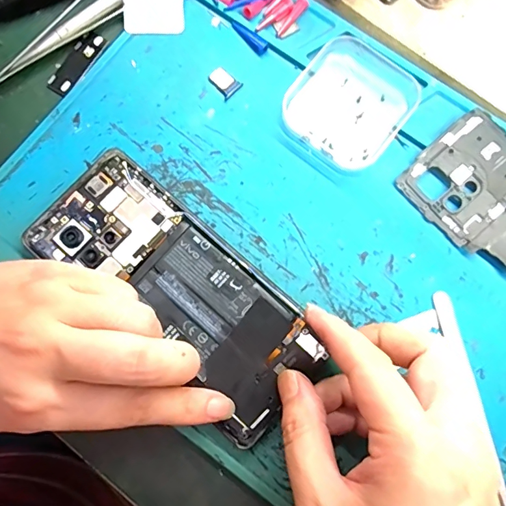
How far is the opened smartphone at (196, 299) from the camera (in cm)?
23.0
